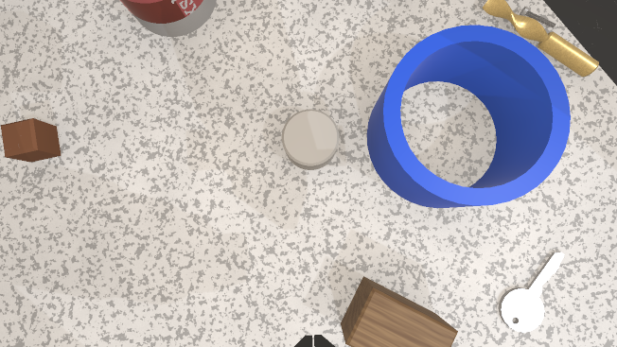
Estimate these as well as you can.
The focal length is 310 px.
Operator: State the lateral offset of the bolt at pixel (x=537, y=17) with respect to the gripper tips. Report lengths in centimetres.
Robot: 15 centimetres to the right.
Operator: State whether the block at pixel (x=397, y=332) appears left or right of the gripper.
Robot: Right.
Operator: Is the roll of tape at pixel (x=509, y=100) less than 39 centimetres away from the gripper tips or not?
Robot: Yes.
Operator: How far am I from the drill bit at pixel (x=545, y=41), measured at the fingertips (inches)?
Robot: About 9 inches.
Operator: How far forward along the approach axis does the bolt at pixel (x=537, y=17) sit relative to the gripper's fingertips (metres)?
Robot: About 0.09 metres.
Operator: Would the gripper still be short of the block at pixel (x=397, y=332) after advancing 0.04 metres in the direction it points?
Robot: No.
